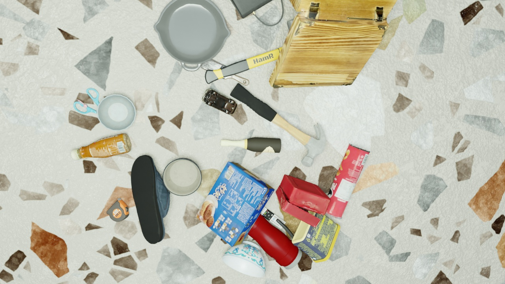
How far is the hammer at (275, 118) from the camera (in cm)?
109.6
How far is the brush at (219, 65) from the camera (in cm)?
108.4
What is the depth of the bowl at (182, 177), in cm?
110.5
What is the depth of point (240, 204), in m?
1.06
